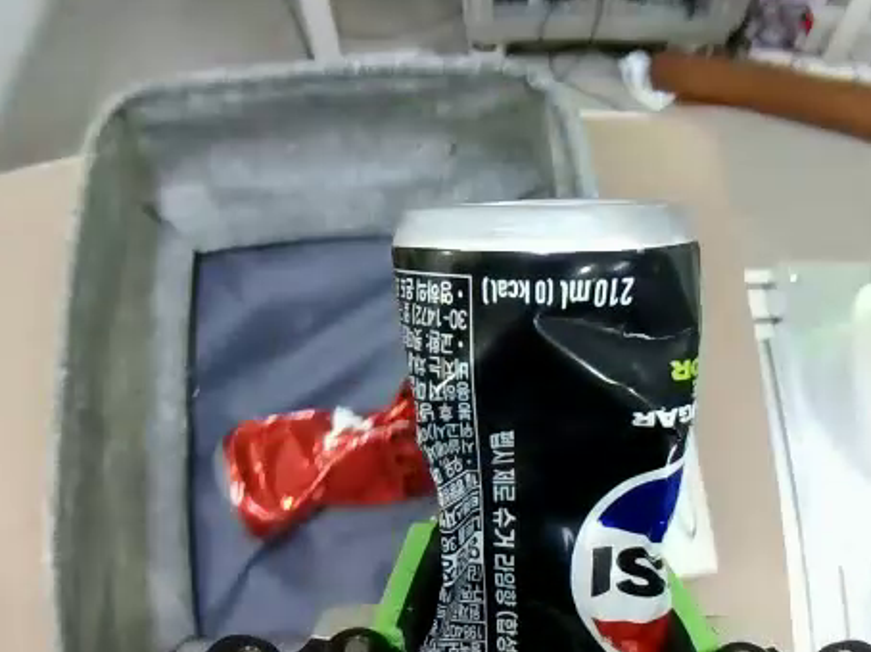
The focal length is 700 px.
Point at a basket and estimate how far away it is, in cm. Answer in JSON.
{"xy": [119, 313], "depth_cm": 31.0}
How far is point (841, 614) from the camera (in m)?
0.440
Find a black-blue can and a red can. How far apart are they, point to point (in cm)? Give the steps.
Black-blue can: at (551, 486), depth ≈ 10.3 cm
Red can: at (321, 465), depth ≈ 28.6 cm
Gap in the image plane ≈ 7.9 cm
Depth gap = 28.6 - 10.3 = 18.3 cm
Total distance = √(gap in the image plane² + depth gap²) = √(7.9² + 18.3²) = 19.9 cm
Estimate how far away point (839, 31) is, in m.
1.359
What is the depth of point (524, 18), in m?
1.423
